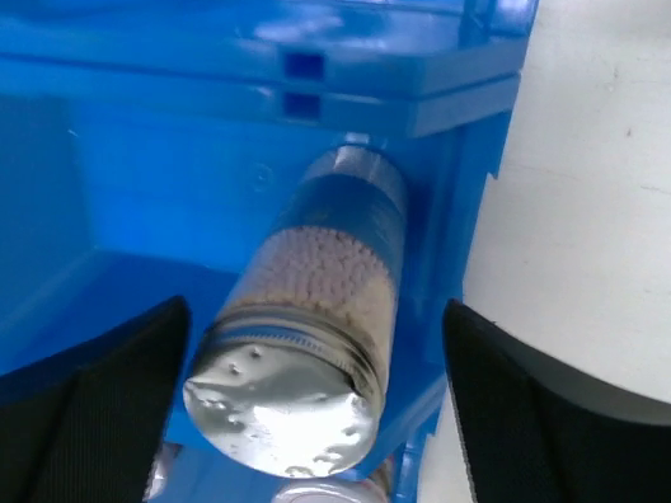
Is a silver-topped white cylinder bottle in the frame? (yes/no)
yes
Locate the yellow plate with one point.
I don't see the yellow plate anywhere in the frame.
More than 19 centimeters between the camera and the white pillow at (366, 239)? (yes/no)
I'd need a view that shows the white pillow, and this one doesn't.
